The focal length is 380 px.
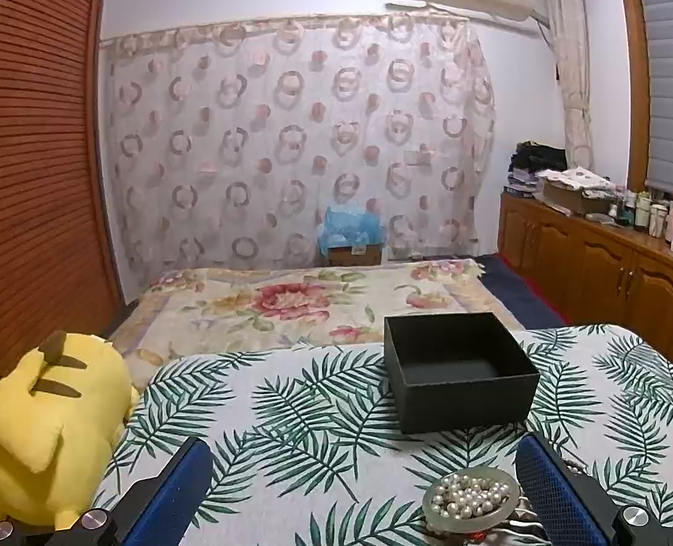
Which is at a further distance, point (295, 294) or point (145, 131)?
point (145, 131)

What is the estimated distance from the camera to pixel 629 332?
0.451 metres

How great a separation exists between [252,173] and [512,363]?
78.00 inches

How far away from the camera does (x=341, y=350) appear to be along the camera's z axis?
17.57 inches

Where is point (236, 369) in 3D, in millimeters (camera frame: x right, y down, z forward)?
(-117, 108, 417)

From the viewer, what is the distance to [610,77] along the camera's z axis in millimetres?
1547

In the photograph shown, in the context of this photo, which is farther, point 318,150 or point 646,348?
point 318,150

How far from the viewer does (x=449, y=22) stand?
187.4 centimetres

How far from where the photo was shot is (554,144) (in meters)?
2.096

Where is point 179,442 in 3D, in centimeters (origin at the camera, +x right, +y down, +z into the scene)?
(-15.2, 15.3, 30.9)

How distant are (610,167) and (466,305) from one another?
1.421 m

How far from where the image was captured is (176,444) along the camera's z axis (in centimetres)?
30.6

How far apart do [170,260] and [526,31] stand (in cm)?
274.0

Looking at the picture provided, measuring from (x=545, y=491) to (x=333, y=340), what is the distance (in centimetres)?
94.9

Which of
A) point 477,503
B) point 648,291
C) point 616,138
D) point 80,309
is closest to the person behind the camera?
point 477,503

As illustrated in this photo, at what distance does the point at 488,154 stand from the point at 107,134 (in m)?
2.324

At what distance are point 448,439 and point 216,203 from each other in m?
2.061

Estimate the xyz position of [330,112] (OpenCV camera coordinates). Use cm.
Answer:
(-4.6, -92.9, 204.4)

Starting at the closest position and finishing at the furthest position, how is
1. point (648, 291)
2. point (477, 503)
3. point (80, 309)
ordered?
point (477, 503) → point (80, 309) → point (648, 291)

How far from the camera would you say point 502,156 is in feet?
7.190

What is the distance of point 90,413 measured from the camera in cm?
51.2

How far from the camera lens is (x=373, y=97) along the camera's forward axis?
203.4cm

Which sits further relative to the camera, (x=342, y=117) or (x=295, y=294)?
(x=342, y=117)
